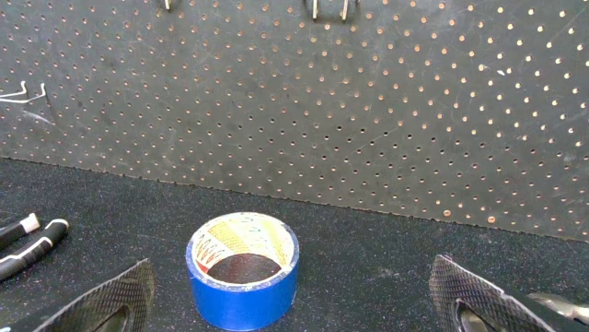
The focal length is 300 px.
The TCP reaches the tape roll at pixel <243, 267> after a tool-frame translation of 4.9 cm left, 14.0 cm down and 12.9 cm forward.
